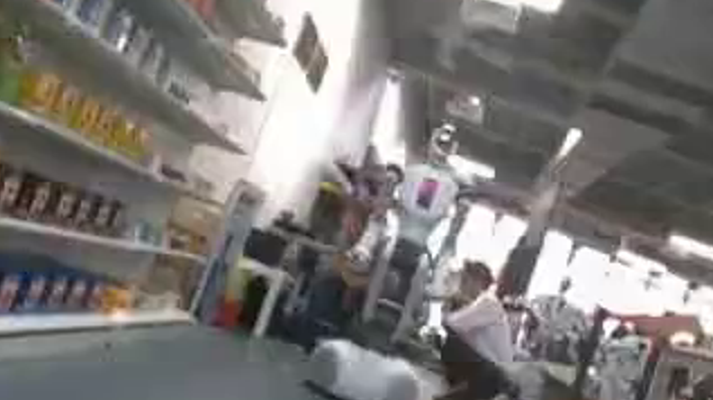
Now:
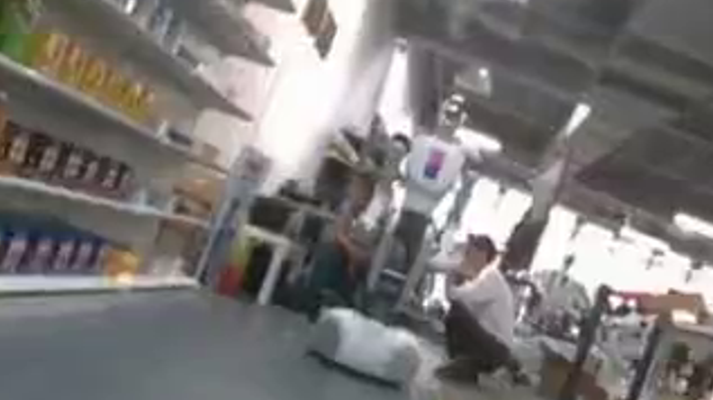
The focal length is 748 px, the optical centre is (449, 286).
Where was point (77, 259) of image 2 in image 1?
[70, 297]
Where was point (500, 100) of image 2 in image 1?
[492, 127]
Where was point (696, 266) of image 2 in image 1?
[692, 286]
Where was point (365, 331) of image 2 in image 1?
[362, 361]
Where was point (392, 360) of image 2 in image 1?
[390, 390]
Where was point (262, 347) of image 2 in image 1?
[258, 380]
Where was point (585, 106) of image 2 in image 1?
[577, 131]
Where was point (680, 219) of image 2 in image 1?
[675, 240]
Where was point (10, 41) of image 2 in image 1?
[1, 83]
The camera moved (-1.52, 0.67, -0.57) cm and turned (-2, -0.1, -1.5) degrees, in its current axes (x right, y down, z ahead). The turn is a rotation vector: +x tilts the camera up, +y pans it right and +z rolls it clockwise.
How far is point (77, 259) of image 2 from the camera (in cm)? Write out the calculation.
Same point in image 1: (70, 297)
Lens distortion: small
With the camera's turn undone = (70, 297) rotated by (2, 0.1, 1.5) degrees = (72, 261)
Parallax in x = 72 - 77 = -5 px, too small to triangulate
Depth by eye ≈ 305.4 cm
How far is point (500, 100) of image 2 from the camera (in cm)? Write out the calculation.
Same point in image 1: (492, 127)
Lens distortion: small
With the camera's turn undone = (492, 127) rotated by (2, 0.1, 1.5) degrees = (498, 101)
Parallax in x = 498 - 500 = -2 px, too small to triangulate
Depth by eye ≈ 801.8 cm
